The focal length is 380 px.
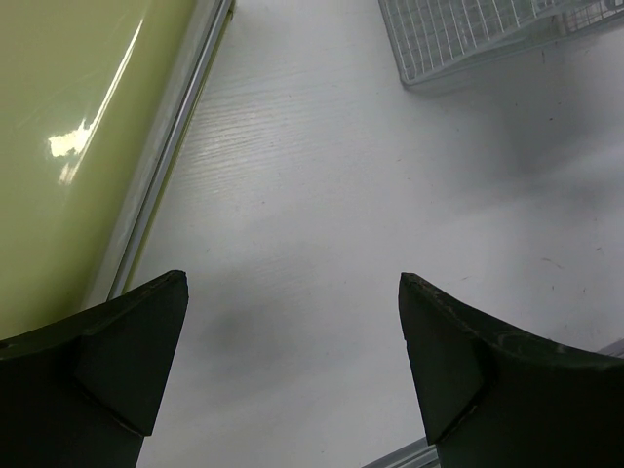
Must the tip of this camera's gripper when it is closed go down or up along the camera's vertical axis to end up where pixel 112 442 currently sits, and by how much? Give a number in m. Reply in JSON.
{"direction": "down", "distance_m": 0.034}

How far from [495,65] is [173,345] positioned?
0.432 meters

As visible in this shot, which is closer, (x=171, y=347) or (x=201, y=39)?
(x=171, y=347)

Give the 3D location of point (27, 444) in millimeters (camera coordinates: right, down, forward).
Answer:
(-50, 37, 69)

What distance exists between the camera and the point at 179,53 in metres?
0.140

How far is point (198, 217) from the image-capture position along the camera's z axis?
33.1 cm

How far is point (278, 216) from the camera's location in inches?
13.82

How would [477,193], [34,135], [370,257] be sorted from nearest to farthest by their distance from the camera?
[34,135] < [370,257] < [477,193]

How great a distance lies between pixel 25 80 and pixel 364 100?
29.9 cm

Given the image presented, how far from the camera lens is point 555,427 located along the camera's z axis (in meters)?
0.059

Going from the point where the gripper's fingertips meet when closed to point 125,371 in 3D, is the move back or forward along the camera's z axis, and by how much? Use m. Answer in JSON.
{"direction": "back", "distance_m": 0.050}

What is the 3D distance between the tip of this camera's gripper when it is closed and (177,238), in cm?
20.6

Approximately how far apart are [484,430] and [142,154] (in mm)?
135

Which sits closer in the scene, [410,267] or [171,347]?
[171,347]

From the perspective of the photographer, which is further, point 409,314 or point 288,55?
point 288,55

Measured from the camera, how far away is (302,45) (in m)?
0.346

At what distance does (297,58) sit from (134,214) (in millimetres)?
243

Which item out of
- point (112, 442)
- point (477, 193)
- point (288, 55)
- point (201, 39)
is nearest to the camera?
point (112, 442)

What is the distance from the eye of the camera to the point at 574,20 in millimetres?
431

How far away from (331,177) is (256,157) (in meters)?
0.073

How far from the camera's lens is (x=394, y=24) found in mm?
366

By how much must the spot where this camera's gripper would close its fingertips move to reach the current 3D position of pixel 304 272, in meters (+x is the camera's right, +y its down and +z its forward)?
(0.005, 0.016, 0.212)

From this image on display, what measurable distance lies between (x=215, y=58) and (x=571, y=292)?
1.564ft

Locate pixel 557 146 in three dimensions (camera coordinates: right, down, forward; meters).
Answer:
(0.292, -0.105, 0.438)

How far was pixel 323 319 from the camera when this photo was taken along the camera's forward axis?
370mm

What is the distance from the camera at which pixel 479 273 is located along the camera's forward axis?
419 millimetres

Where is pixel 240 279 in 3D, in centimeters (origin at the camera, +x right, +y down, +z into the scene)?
(-5.8, 3.7, 34.5)
